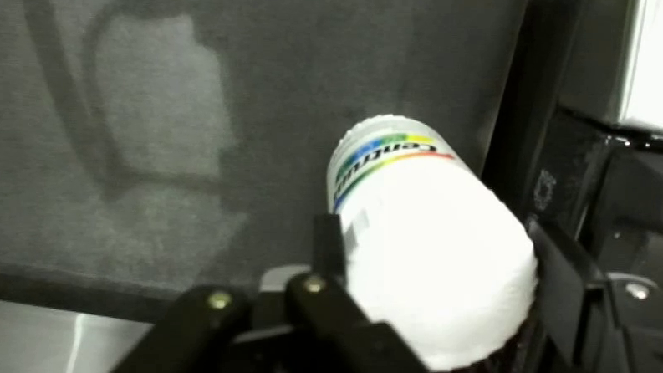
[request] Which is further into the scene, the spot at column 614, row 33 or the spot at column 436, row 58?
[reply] The spot at column 436, row 58.
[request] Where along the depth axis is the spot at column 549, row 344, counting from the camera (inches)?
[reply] Around 8.2 in.
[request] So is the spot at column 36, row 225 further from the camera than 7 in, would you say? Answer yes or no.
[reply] Yes.
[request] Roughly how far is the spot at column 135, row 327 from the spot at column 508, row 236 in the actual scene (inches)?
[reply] Around 6.7 in.
